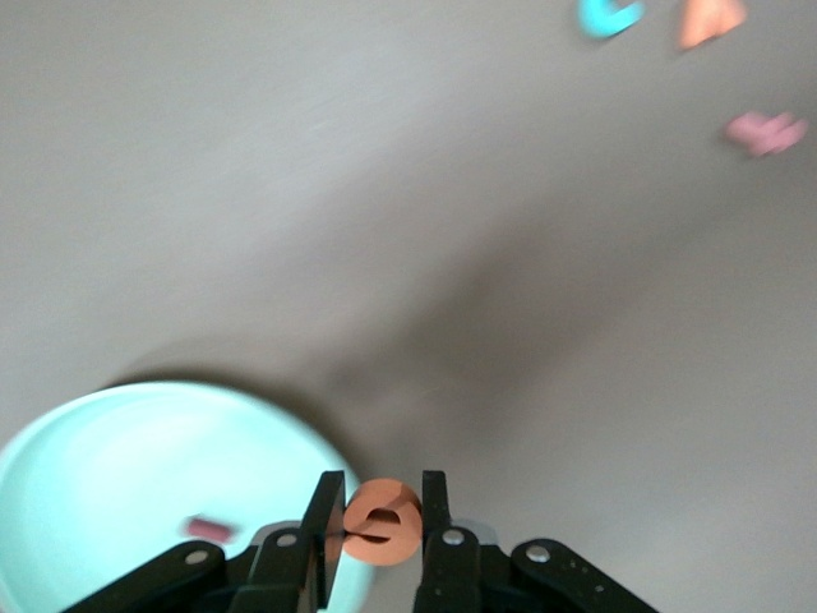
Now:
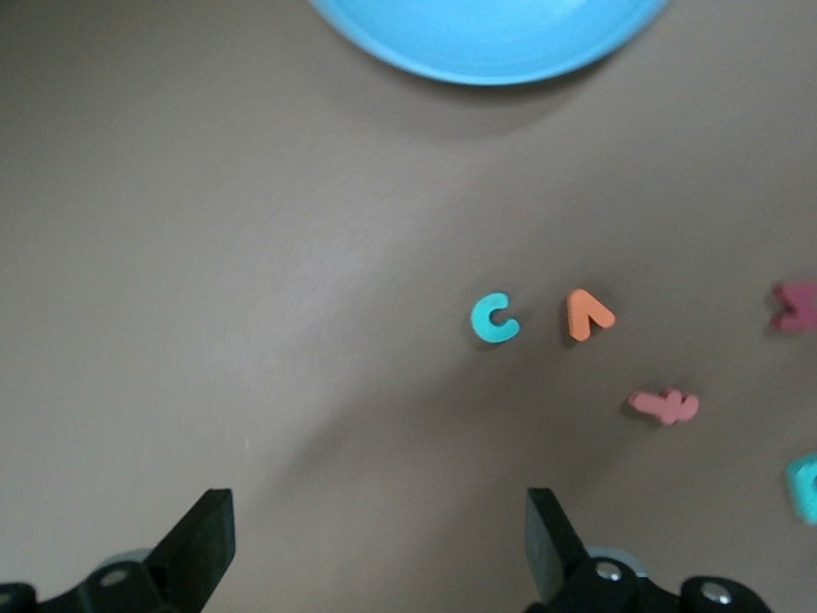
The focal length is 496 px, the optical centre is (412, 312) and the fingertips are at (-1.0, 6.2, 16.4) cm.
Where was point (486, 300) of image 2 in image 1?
out of view
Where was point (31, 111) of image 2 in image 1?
out of view
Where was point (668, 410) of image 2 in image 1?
[770, 135]
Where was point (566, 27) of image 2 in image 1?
out of view
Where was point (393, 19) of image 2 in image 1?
out of view
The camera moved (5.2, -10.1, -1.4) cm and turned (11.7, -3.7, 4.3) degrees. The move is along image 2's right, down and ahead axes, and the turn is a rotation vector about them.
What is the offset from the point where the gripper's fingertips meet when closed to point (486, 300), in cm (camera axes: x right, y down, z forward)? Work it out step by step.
Match in image 1: out of view, so can't triangulate
Depth by eye ≈ 24.7 cm
Right of the camera = (x - centre x) · depth / focal length = (486 - 412) · 24.7 / 496 = 3.7 cm
Down from the camera = (y - centre y) · depth / focal length = (300 - 312) · 24.7 / 496 = -0.6 cm
Offset = (right, down, depth) - fingertips = (3.7, -0.6, 24.7) - (-1.0, 6.2, 16.4) = (4.7, -6.8, 8.3) cm
Between the fingers? no
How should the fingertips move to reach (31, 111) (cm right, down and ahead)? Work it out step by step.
Match in image 1: out of view, so can't triangulate
Depth by eye ≈ 24.5 cm
Right of the camera ≈ -19.0 cm
Down from the camera ≈ -10.0 cm
Offset = (right, down, depth) - fingertips = (-19.0, -10.0, 24.5) - (-1.0, 6.2, 16.4) = (-18.0, -16.2, 8.1) cm
Between the fingers? no
